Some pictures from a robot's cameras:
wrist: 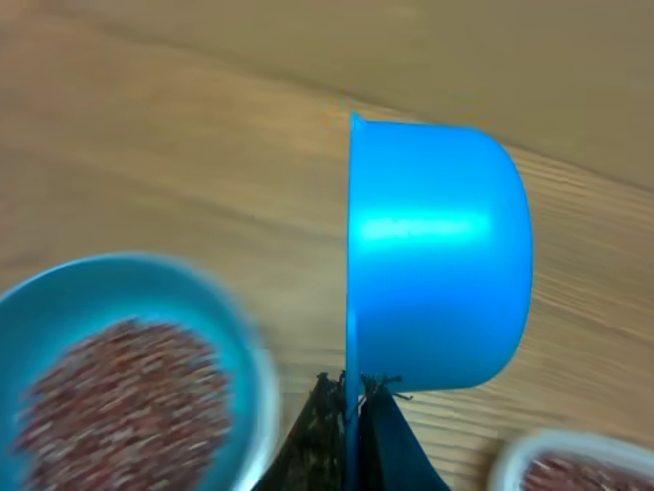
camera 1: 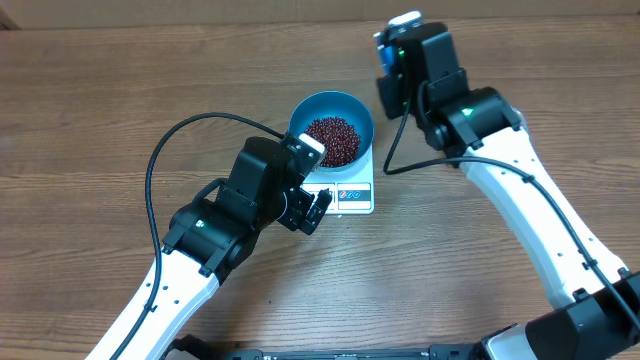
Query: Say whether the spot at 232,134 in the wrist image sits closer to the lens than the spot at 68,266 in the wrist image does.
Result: Nope
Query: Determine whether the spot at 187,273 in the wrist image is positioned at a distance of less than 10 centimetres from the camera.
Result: Nope
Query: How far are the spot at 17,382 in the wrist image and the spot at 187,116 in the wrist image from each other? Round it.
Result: 26 centimetres
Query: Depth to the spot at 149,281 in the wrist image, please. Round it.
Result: 29 centimetres
